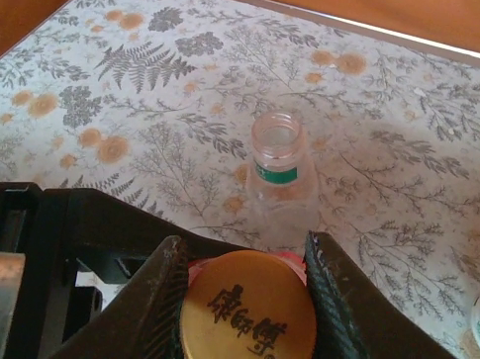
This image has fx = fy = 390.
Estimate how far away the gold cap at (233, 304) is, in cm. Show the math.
Actual size: about 2.7 cm
Endpoints: (183, 304), (312, 304)
Size in pixels = 312 - 183 = 129 px
Distance = focal length * actual size / size in pixels = 390 * 2.7 / 129 = 8.2 cm
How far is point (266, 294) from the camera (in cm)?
8.1
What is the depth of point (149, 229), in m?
0.129
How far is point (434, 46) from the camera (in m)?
0.512
